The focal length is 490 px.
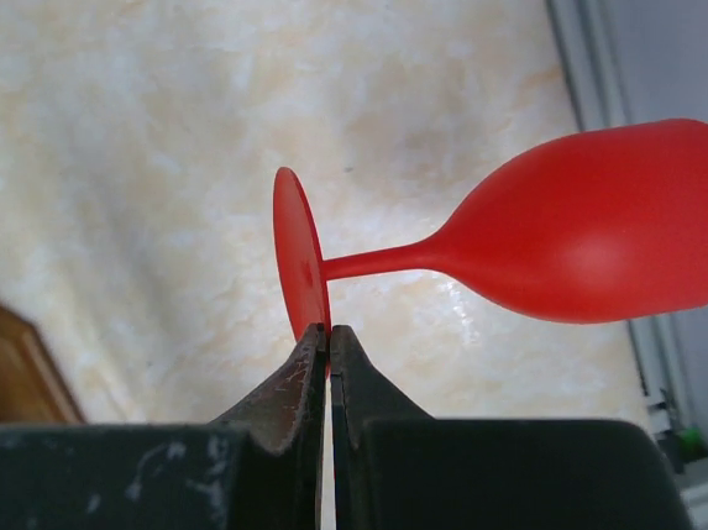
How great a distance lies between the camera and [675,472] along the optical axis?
44.7 centimetres

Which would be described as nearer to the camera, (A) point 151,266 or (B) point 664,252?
(B) point 664,252

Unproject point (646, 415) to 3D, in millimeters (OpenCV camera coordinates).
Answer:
(257, 132, 425)

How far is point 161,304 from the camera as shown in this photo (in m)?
0.375

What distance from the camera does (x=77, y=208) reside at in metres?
0.355

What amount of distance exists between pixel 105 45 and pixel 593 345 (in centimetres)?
44.0

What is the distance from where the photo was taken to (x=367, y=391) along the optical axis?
9.4cm

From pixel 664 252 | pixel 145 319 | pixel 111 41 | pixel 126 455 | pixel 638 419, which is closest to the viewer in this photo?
pixel 126 455

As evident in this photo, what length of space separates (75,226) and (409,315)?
0.870 feet

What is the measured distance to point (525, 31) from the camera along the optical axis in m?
0.347

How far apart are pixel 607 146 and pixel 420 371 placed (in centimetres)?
27.3

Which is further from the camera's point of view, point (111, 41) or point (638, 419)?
point (638, 419)

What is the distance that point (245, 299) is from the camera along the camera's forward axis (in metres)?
0.378

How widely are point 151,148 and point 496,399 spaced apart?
0.340 m

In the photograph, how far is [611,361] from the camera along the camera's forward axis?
41.0cm

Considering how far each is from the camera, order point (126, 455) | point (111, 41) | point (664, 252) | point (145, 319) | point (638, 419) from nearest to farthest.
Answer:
point (126, 455), point (664, 252), point (111, 41), point (145, 319), point (638, 419)

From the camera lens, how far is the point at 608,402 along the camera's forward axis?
41.8 centimetres

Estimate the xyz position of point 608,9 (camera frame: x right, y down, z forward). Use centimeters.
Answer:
(18.1, -18.2, 34.6)

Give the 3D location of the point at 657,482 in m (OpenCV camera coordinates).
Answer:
(0.020, 0.015, 0.033)

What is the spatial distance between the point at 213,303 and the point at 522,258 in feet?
0.898

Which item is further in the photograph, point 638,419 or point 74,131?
point 638,419

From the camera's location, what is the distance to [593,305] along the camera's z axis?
160mm

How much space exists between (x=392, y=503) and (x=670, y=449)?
52.3 centimetres
